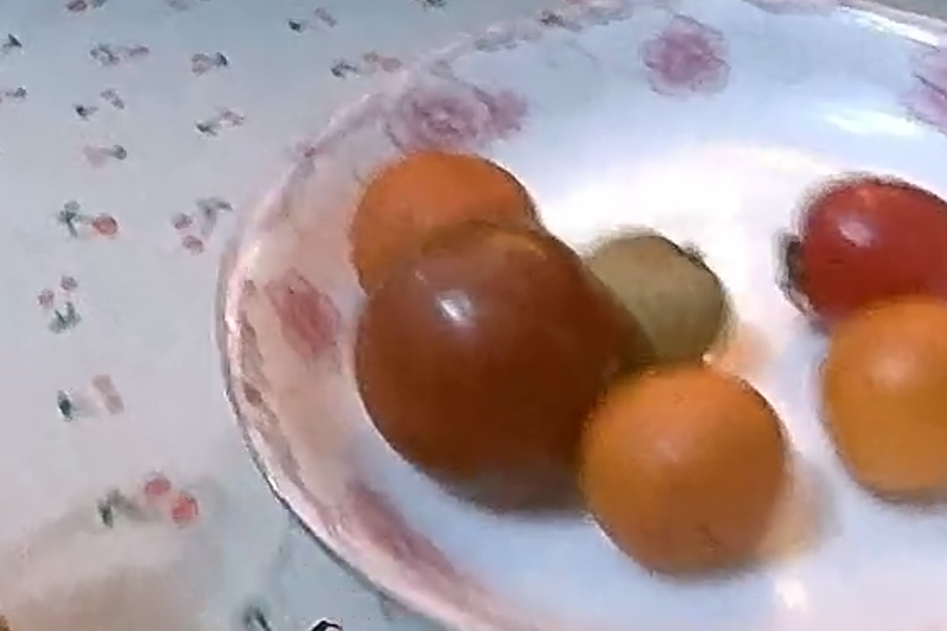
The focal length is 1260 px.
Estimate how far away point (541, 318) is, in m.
0.184
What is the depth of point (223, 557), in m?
0.216
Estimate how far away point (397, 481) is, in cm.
20.2
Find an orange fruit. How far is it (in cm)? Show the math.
Location: (684, 463)
Opposite edges: (640, 563), (724, 373)
Size in the image = √((724 − 640)² + (563 − 373)²) = 208 px
Actual size ≈ 3.0 cm
Distance from the camera = focal length × actual size ÷ size in the image = 1260 × 3.0 ÷ 208 = 18.2 cm
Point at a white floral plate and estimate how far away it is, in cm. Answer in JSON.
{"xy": [692, 113], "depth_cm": 25.9}
